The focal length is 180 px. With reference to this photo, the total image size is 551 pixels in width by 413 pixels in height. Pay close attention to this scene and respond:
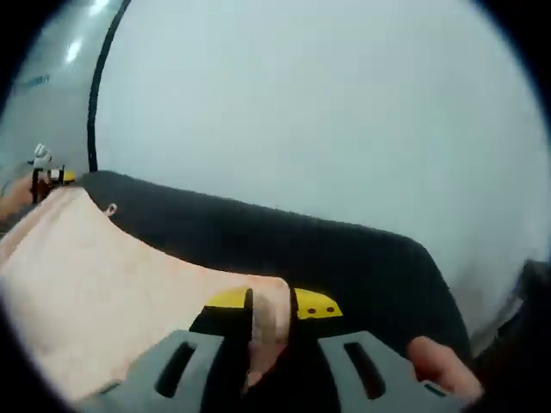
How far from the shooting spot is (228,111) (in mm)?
305

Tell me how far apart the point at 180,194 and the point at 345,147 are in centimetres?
34.0

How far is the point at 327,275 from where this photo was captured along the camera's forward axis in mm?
172

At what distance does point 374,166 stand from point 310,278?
211mm

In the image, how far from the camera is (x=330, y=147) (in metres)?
0.276

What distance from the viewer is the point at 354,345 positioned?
52 mm

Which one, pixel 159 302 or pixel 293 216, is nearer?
pixel 159 302

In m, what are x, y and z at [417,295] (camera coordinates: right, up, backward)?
(0.152, -0.096, -0.132)

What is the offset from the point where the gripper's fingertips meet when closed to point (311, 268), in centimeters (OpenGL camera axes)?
(2.7, -1.0, -5.5)

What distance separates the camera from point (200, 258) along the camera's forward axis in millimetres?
180

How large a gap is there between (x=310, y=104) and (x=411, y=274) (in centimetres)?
28.9

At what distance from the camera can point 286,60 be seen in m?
0.239

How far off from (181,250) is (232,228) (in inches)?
3.18

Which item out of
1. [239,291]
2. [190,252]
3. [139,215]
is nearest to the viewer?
[239,291]

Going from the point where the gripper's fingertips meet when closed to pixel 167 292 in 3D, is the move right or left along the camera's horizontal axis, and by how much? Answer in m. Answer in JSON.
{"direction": "left", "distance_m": 0.101}

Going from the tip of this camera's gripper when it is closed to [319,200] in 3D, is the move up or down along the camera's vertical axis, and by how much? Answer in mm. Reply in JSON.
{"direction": "up", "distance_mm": 65}

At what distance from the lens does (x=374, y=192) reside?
0.277 metres

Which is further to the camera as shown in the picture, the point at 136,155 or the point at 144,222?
the point at 136,155

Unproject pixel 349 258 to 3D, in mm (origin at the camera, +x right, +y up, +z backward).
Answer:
(89, -63, -199)

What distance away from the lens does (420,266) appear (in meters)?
0.176

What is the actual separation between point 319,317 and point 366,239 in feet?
0.644

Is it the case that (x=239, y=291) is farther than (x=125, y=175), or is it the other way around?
(x=125, y=175)

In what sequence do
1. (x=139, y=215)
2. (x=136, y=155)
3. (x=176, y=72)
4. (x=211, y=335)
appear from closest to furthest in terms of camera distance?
1. (x=211, y=335)
2. (x=139, y=215)
3. (x=176, y=72)
4. (x=136, y=155)

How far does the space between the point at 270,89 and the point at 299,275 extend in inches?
11.41

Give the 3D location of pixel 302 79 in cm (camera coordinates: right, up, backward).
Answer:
(4.6, 21.0, -24.6)

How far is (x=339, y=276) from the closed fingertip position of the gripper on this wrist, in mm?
72

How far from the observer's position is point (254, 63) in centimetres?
25.5
